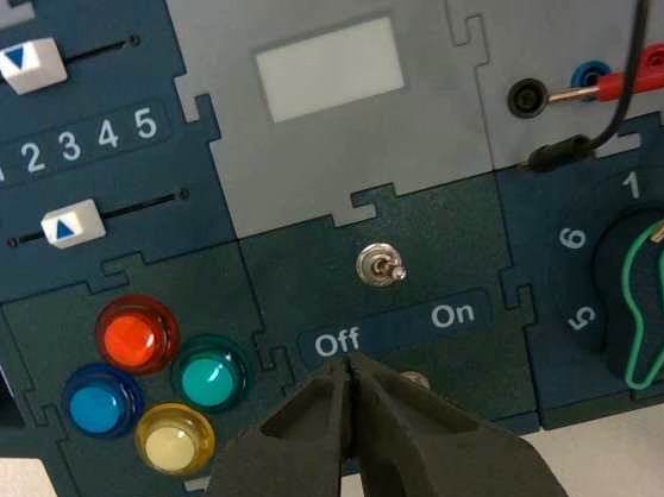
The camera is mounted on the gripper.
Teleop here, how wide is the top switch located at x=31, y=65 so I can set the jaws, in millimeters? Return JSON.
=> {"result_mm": 19}
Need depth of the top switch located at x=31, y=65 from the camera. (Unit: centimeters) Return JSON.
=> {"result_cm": 17.2}
